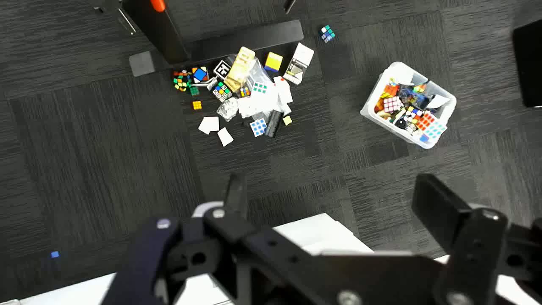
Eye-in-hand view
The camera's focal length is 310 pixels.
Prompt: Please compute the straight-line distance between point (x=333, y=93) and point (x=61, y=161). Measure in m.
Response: 1.19 m.

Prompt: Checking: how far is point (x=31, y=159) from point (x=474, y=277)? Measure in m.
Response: 1.56 m.

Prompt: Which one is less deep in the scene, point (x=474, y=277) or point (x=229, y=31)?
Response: Point (x=474, y=277).

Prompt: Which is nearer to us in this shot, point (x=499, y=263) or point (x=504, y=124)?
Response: Point (x=499, y=263).

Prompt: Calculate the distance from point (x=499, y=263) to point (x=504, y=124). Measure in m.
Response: 1.84 m.

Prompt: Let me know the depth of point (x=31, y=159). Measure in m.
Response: 1.26 m.

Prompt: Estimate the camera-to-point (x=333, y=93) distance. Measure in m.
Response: 1.42 m.

